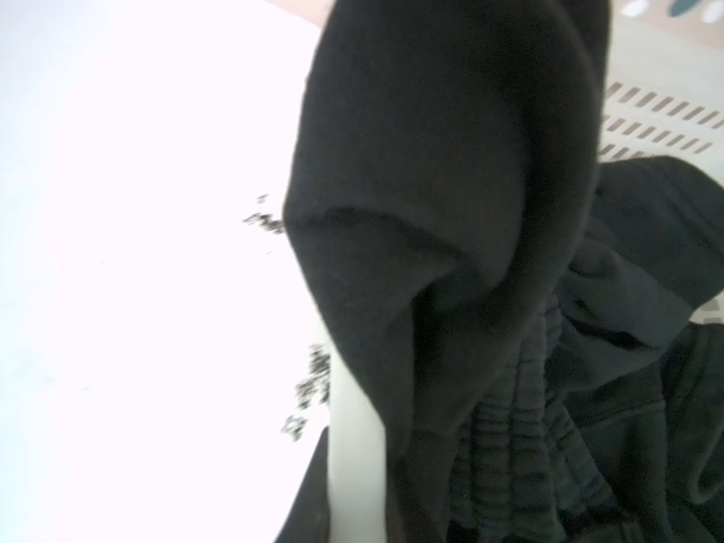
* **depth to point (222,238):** 0.17 m
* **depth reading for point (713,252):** 0.18 m
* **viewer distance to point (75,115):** 0.17 m
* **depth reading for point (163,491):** 0.15 m
